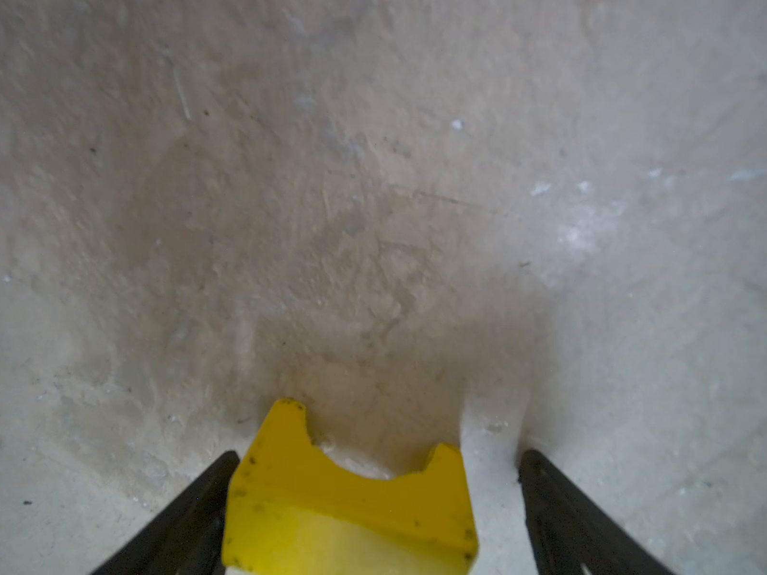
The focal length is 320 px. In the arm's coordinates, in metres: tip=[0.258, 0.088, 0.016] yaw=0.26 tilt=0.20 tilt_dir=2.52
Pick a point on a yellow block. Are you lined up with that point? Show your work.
Yellow block: at (315, 520)
Where the gripper would land: (376, 470)
Gap right in the picture ≈ -0.010 m
Gap up in the picture ≈ 0.008 m (as if seen from straight overhead; perspective puts the point's pixel below the landing spot)
Picture right, in the arm's axes = (cos(yaw), sin(yaw)) = (cos(0.26), sin(0.26)) = (0.966, 0.257)
Picture up, in the arm's axes = (-sin(yaw), cos(yaw)) = (-0.257, 0.966)
Move = gap right × picture right + gap up × picture up = -0.010 × (0.966, 0.257) + 0.008 × (-0.257, 0.966) = (-0.012, 0.005) m
Target = tip + move = (0.258, 0.088) + (-0.012, 0.005) = (0.246, 0.093) m
Length of the move = √((-0.012)² + 0.005²) = 0.013 m
Lined up (within 0.02 m)? 0.013 < 0.02, so yes
